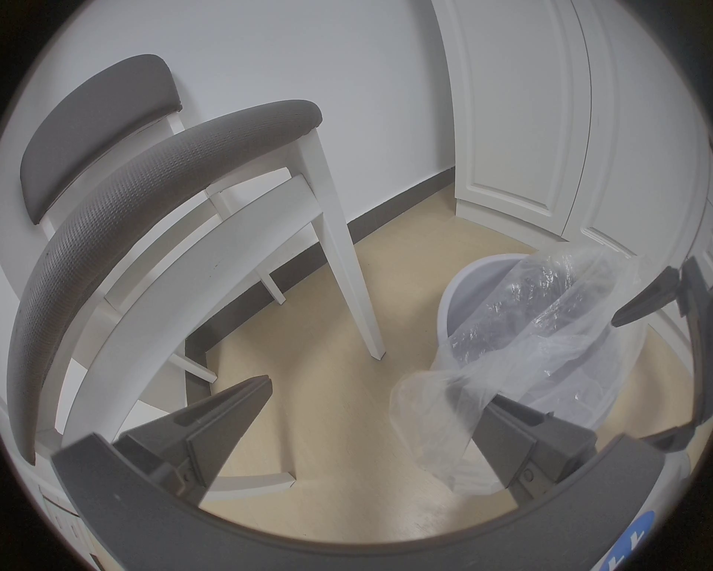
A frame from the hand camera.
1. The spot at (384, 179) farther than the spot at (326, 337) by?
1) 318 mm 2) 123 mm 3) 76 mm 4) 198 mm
4
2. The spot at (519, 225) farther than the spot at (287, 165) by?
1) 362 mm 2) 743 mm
1
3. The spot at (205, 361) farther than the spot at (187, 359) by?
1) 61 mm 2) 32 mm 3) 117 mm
3
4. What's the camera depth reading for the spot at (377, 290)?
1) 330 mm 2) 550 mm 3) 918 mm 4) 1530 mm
2
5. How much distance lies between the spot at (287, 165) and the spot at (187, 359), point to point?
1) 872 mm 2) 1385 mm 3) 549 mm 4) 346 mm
3
